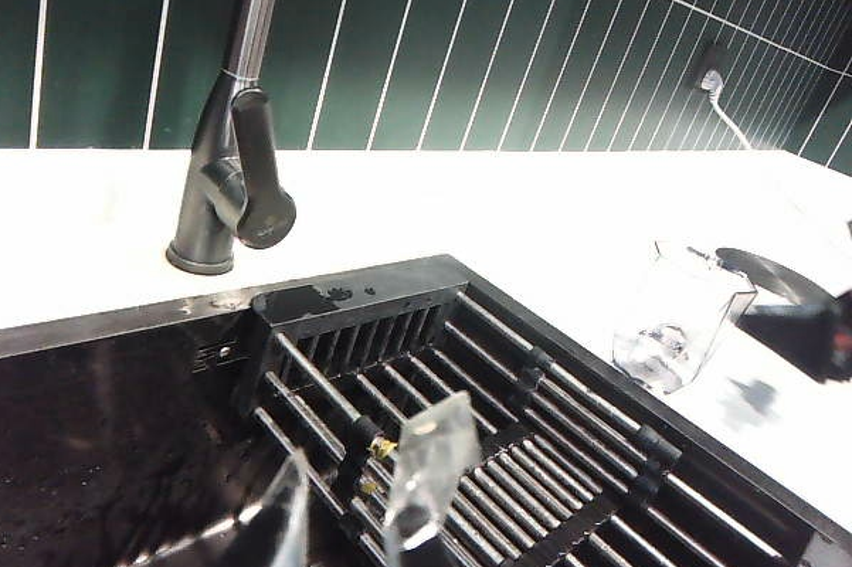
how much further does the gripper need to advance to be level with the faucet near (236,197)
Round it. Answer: 12 inches
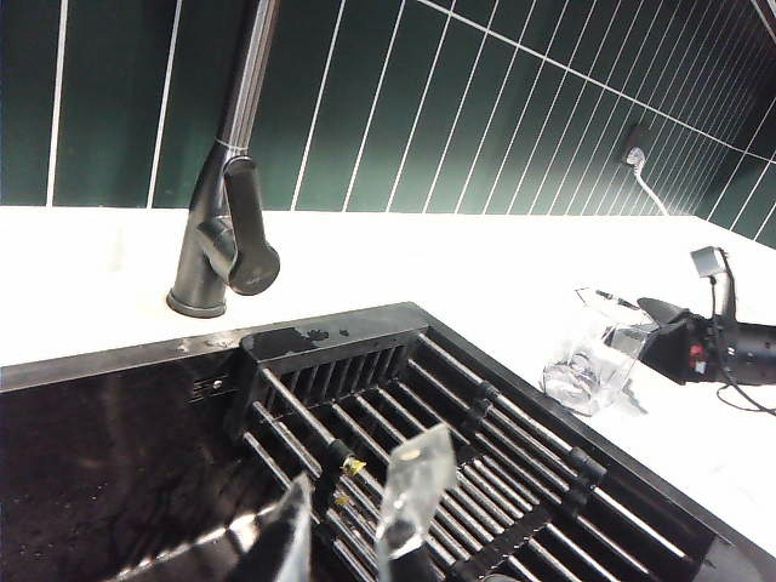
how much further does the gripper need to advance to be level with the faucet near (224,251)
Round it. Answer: 12 inches
